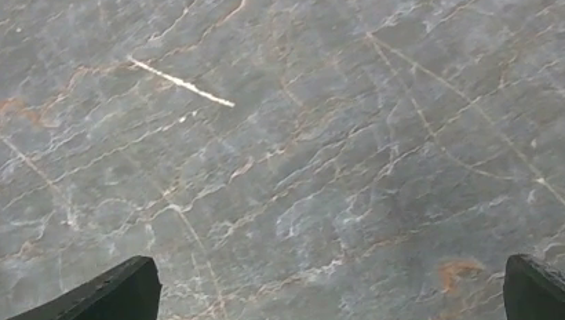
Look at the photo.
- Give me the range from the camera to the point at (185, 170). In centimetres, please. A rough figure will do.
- Around 30 centimeters.
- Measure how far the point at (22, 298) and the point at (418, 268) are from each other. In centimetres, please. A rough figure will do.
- Around 20 centimeters.
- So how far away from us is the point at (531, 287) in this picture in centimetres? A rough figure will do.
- 12 centimeters or so.
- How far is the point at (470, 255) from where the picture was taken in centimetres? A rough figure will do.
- Around 25 centimeters.
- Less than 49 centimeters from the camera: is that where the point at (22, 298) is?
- yes
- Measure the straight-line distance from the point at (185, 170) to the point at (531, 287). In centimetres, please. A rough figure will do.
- Around 20 centimeters, point to point.
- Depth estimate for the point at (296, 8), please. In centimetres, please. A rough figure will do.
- Estimated at 30 centimeters.
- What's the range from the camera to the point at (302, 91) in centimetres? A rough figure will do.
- That's 29 centimeters.
